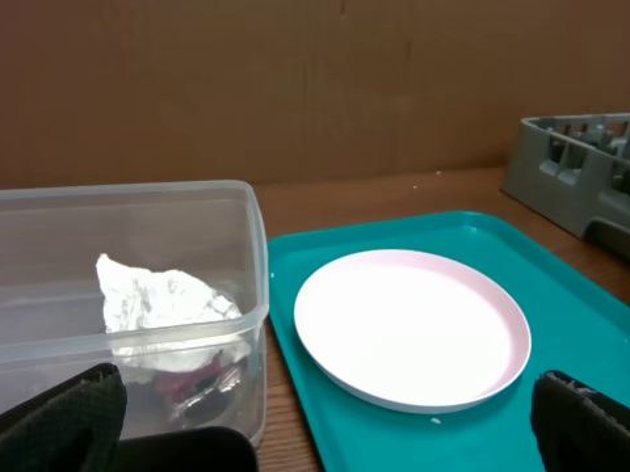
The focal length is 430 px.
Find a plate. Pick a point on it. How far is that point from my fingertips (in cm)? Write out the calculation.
Where the fingertips would meet: at (326, 388), depth ≈ 9.5 cm
Plate: at (412, 328), depth ≈ 35.7 cm
Forward = object depth − fingertip depth = 35.7 − 9.5 = 26.2 cm
Right of the fingertips ≈ 6.9 cm
Down from the fingertips ≈ 4.2 cm
Total distance = √(forward² + right² + down²) = √(26.2² + 6.9² + 4.2²) = 27.4 cm
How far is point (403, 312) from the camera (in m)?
0.373
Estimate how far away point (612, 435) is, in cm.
7.0
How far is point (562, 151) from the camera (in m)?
0.547
